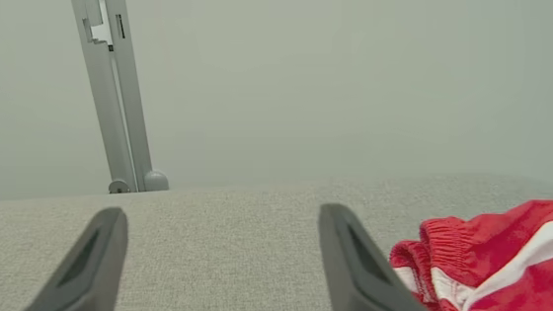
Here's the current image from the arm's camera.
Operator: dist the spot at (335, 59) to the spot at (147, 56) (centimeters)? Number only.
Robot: 28.2
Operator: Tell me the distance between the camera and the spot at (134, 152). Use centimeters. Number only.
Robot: 79.1
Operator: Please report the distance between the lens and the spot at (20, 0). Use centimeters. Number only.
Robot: 67.1
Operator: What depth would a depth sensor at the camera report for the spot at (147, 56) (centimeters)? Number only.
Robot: 73.1
